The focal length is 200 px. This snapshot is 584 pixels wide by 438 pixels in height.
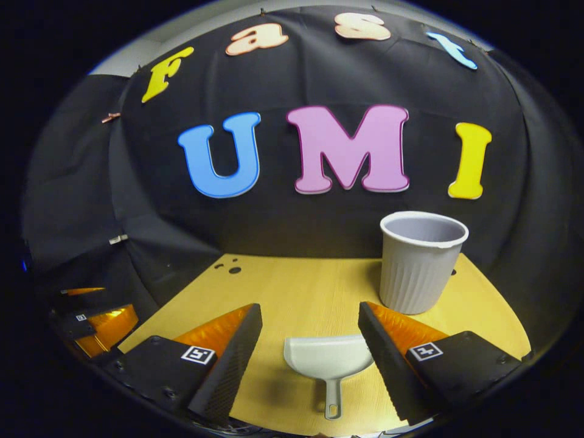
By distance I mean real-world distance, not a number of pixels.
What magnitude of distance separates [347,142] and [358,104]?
12.1 centimetres

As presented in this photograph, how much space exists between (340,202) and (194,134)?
0.516m

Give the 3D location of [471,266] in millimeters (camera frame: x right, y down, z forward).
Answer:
(645, 191, 457)

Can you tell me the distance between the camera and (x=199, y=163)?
0.549m

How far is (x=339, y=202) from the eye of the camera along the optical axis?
1.772 feet

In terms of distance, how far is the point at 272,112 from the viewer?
0.449m

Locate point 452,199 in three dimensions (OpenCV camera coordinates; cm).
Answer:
(48.8, -7.2, 44.3)

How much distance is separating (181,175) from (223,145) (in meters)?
0.202

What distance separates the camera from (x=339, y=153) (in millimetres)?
466

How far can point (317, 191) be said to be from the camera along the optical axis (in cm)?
53.0

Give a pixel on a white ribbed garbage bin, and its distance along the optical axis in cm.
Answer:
(420, 261), 30.5 cm

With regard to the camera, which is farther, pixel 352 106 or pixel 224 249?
pixel 224 249

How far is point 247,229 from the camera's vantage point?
0.632 meters

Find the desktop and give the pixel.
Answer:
(294, 286)

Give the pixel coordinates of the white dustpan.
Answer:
[328, 360]

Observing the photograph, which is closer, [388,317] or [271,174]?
[388,317]

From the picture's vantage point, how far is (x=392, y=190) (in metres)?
0.479

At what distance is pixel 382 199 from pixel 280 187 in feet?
0.970

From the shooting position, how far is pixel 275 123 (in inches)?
18.36

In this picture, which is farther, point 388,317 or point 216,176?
point 216,176
